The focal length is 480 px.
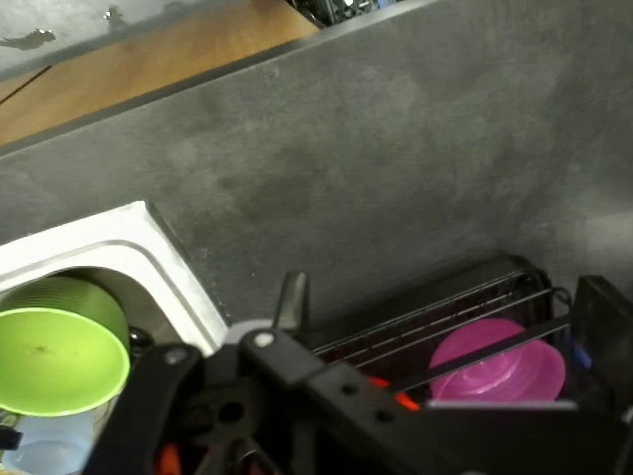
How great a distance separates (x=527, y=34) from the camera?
13.71 inches

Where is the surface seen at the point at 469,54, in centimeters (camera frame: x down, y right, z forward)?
(-13.5, 11.3, 34.9)

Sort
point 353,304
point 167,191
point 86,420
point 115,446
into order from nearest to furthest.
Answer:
1. point 115,446
2. point 167,191
3. point 353,304
4. point 86,420

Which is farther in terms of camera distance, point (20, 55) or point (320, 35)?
point (20, 55)

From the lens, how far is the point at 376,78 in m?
0.35

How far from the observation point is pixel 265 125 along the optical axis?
0.35m

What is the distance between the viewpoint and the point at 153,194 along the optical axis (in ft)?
1.20

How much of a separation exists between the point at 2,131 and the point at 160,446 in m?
0.59

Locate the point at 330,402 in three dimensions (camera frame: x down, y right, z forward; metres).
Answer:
(0.029, 0.002, 0.085)

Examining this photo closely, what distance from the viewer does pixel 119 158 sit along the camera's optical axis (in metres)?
0.35

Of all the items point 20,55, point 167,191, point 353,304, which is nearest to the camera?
point 167,191

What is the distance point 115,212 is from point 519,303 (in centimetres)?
33.6

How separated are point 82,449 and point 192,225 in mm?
377

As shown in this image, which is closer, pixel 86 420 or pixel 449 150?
pixel 449 150

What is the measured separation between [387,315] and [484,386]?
0.13m

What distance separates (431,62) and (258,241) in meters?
0.19

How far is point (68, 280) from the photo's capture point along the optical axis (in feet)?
1.66

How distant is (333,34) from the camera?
1.088ft

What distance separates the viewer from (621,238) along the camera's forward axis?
18.52 inches

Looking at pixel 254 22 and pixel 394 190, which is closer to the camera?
pixel 394 190

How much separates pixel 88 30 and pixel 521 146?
3.252 ft

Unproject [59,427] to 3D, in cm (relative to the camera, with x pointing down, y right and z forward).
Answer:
(21.4, -28.9, 57.1)

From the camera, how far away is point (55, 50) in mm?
1066
